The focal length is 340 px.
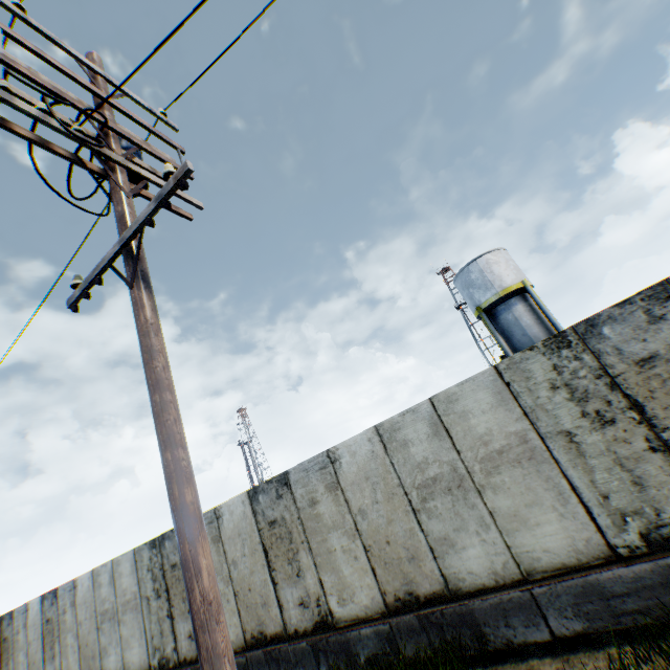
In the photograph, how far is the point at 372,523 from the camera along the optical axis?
6.21 metres

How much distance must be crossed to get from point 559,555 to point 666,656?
48.6 inches

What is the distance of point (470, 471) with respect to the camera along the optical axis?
5496 mm

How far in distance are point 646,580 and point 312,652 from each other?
18.7 ft

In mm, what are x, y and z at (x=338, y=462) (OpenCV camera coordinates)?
(74, 2564, 6754)

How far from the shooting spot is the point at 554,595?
15.4 ft

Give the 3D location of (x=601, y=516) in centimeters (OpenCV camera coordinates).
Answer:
(365, 249, 459)

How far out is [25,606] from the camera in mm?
12500

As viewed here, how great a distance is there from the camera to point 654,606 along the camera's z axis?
417 cm

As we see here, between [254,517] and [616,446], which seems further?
[254,517]

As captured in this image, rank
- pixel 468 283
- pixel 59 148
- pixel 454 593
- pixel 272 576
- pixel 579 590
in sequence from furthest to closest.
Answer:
1. pixel 468 283
2. pixel 272 576
3. pixel 454 593
4. pixel 579 590
5. pixel 59 148

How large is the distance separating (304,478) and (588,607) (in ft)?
16.0

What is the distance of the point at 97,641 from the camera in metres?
9.93

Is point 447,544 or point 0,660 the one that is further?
point 0,660

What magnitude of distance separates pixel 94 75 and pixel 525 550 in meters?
9.29

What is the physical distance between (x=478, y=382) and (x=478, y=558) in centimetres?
274

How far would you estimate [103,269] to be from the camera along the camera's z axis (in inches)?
145

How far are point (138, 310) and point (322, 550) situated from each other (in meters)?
5.88

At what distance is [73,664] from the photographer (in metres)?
10.4

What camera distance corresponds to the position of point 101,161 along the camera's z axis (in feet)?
12.6

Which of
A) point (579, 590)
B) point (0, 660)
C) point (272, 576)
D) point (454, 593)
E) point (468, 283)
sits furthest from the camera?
point (468, 283)

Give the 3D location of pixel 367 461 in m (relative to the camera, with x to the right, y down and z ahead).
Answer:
(0.63, 2.42, 6.44)

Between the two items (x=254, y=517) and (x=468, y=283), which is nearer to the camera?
(x=254, y=517)
